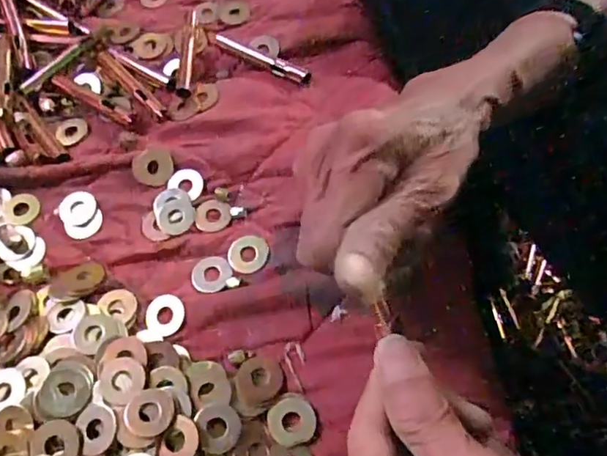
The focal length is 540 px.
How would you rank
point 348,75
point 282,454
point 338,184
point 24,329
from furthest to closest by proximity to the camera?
point 348,75 > point 24,329 > point 282,454 > point 338,184

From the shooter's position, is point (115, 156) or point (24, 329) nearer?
point (24, 329)

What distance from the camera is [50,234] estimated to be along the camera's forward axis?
34.8 cm

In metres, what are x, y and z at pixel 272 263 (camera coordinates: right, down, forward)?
(-0.019, 0.022, 0.327)

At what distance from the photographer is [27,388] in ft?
0.940

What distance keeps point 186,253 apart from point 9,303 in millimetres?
111

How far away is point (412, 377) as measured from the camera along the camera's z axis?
212 mm

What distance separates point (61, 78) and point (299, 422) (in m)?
0.307

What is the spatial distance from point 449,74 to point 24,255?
0.927 feet

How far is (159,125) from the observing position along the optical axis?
1.247 feet

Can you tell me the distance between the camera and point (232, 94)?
39.1 cm

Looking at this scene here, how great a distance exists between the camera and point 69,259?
34.0cm

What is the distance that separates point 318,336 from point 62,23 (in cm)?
32.6

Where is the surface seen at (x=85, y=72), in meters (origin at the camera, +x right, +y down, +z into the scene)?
(-0.169, -0.120, 0.411)

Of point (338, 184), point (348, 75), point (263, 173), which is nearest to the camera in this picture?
point (338, 184)

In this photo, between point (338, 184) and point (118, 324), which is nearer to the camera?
point (338, 184)

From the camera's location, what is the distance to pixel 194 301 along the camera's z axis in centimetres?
32.0

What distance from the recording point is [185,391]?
0.924 ft

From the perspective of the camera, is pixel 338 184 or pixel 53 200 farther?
pixel 53 200

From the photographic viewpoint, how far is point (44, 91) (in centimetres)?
40.4

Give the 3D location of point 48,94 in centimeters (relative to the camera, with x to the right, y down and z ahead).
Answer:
(-19.4, -10.1, 40.4)

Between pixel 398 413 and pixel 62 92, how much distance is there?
13.57 inches

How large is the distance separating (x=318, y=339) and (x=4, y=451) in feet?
0.562
